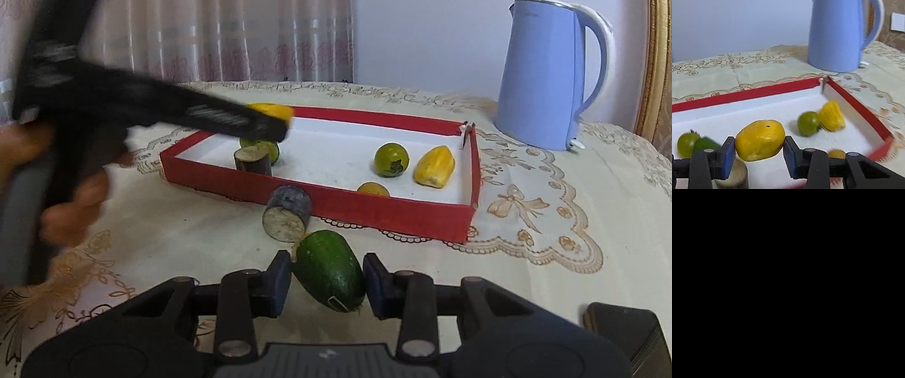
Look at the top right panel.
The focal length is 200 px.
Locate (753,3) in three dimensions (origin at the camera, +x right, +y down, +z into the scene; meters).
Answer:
(-0.190, -0.525, 1.040)

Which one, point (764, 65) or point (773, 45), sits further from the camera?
point (773, 45)

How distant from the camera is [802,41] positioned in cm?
119.1

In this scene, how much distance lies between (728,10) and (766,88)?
0.92 metres

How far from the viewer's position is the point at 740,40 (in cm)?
114.3

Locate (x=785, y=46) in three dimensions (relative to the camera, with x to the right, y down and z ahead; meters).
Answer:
(-0.010, -0.170, 0.692)

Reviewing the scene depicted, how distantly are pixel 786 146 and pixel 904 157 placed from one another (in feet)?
0.71

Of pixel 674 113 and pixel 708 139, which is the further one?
pixel 674 113

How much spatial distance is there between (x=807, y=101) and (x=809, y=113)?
3.27 inches

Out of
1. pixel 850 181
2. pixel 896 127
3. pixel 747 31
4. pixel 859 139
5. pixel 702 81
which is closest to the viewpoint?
pixel 850 181

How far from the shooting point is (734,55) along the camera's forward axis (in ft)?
2.01

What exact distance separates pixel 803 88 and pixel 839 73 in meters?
0.17

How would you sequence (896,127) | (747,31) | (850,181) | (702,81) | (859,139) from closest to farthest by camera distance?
(850,181)
(859,139)
(896,127)
(702,81)
(747,31)

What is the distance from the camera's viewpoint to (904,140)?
0.28 metres

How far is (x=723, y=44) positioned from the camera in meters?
1.16

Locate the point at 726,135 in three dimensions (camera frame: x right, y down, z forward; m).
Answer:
(-0.089, 0.060, 0.274)

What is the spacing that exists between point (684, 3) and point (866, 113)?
1.20 m

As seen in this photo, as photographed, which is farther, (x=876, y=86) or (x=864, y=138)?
(x=876, y=86)

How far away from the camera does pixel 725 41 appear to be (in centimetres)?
114.3

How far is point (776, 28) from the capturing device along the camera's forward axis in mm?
1126

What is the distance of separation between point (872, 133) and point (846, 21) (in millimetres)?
301

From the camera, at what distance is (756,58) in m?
0.57

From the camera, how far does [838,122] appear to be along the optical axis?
28.6 centimetres
